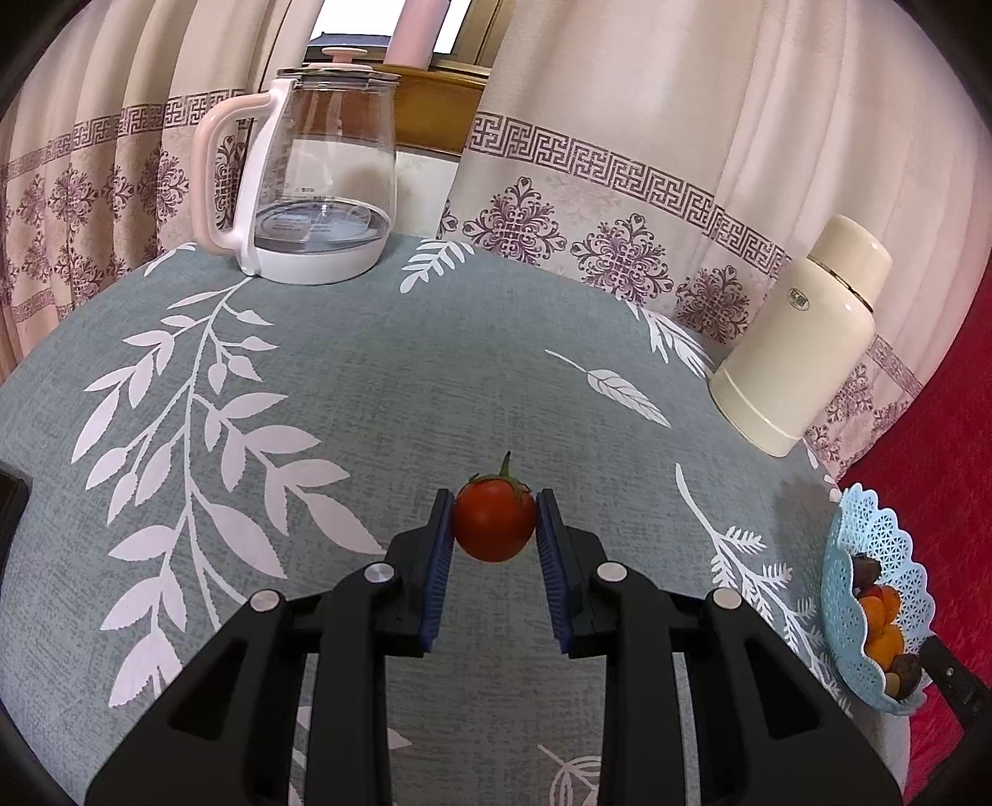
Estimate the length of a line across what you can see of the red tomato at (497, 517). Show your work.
Real size: about 2.8 cm
Edge pixels: (470, 478), (520, 551)
Size in pixels = sqrt((520 - 470)^2 + (551 - 478)^2) = 88 px
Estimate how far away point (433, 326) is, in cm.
27.9
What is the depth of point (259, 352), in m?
0.205
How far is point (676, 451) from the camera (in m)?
0.252
